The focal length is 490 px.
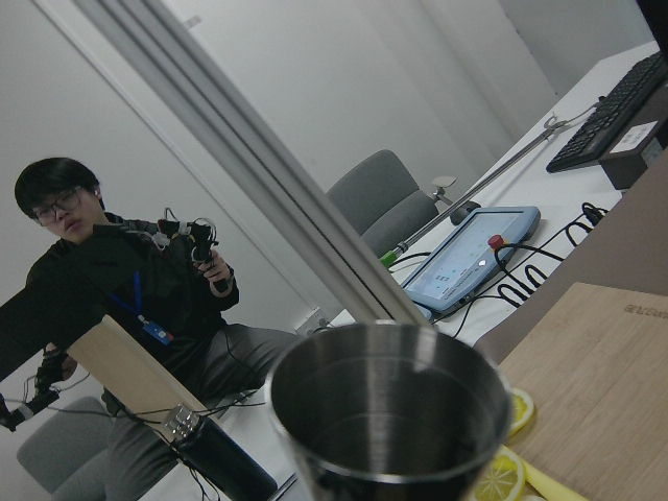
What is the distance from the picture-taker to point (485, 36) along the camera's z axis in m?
2.20

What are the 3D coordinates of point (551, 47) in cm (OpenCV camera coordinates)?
(95.9, -91.0, 213.9)

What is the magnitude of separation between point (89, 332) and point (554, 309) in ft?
2.97

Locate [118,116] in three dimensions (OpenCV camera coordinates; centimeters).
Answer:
(-97.1, -61.6, 218.1)

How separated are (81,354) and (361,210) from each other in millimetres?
1364

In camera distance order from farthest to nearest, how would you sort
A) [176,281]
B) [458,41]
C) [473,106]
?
[473,106]
[458,41]
[176,281]

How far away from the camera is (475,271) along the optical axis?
3.063ft

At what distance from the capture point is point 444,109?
2601mm

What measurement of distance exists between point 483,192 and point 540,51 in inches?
47.67

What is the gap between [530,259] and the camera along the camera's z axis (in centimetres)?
87.0

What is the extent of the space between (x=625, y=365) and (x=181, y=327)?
1.27m

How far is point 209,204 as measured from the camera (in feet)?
7.67

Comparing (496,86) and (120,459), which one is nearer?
(120,459)

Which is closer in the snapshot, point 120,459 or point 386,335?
point 386,335

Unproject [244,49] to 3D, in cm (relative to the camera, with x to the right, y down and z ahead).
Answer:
(-43.3, -98.3, 234.0)

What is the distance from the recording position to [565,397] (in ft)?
1.47

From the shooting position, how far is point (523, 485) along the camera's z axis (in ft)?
1.30

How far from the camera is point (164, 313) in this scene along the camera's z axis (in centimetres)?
145.4

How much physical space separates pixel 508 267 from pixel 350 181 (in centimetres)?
127.7

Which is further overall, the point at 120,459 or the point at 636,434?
the point at 120,459

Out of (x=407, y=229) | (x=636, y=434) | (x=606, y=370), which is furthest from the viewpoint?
(x=407, y=229)

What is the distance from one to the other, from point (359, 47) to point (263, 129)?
7.276 feet

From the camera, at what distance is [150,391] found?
41.94 inches
